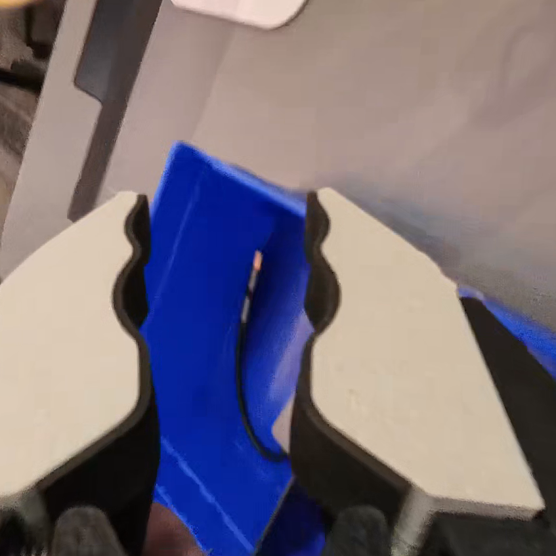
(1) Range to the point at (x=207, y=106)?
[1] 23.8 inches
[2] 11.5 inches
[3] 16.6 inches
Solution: [3]
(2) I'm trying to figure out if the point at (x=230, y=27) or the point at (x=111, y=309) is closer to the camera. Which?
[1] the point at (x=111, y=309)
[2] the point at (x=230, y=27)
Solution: [1]
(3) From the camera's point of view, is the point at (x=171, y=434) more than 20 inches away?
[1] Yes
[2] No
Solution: [2]
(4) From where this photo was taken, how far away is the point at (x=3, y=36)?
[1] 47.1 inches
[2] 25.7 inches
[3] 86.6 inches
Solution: [3]
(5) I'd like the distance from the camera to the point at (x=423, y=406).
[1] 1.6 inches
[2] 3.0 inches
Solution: [2]
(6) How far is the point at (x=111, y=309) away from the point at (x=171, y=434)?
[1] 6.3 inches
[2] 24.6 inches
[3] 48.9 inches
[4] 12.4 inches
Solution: [4]
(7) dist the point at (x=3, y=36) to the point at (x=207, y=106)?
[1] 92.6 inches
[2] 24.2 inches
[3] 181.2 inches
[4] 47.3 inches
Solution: [1]
